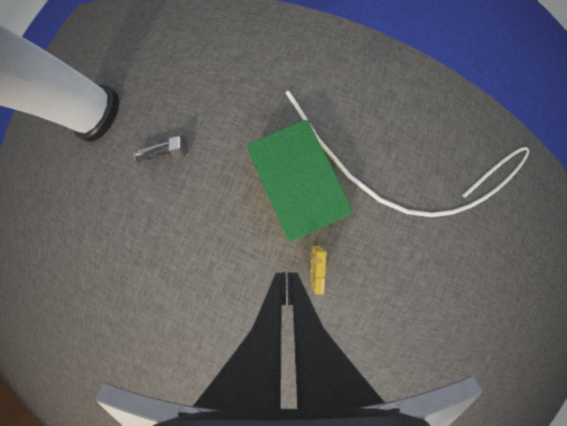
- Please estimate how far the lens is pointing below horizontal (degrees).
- 87°.
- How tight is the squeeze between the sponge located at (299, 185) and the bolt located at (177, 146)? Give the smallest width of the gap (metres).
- 0.079 m.
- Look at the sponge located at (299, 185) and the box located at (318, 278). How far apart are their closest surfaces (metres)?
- 0.016 m.
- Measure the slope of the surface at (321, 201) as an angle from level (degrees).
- 0°.
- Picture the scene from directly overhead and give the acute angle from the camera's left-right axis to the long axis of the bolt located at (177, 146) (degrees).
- 7°.
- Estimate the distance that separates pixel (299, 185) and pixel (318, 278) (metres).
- 0.086 m.
